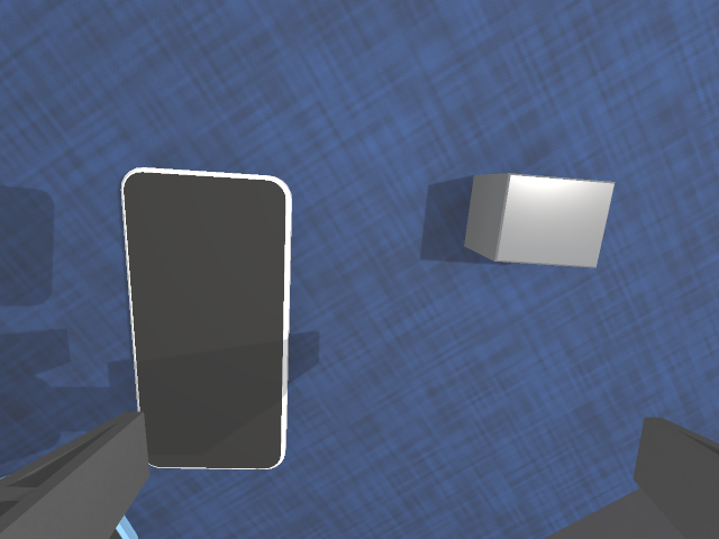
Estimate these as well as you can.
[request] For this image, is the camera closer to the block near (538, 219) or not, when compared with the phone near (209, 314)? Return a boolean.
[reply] True
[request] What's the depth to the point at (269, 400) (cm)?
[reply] 19.1 centimeters
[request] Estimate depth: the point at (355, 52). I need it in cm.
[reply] 16.5 centimeters
